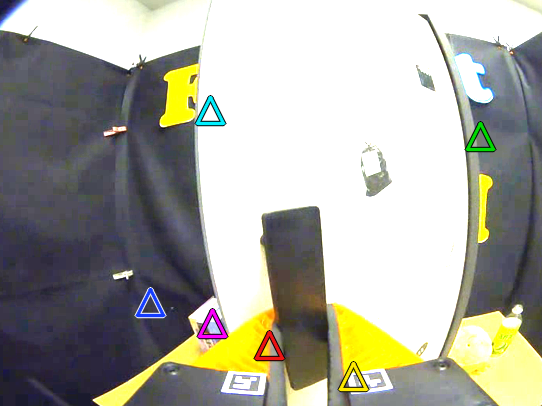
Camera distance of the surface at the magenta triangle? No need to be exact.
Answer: It's 54 cm away.
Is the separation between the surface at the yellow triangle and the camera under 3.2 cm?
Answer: No.
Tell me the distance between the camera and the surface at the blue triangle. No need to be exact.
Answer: Around 99 cm.
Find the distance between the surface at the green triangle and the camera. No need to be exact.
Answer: It's about 68 cm away.
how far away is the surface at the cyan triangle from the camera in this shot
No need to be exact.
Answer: 14 cm from the camera.
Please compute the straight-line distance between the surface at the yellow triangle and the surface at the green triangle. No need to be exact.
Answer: It's about 102 cm.
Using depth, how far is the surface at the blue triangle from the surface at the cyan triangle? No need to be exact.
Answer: I get 115 cm.
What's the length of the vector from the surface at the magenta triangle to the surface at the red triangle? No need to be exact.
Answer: Somewhere around 52 cm.
